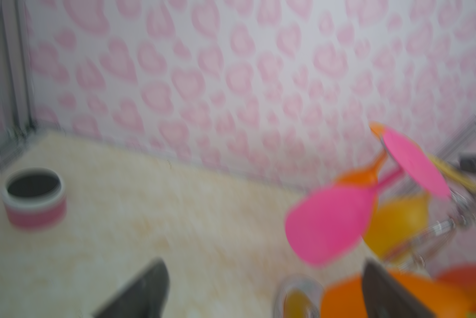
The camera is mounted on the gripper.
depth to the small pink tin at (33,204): 0.279 meters
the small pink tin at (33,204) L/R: left
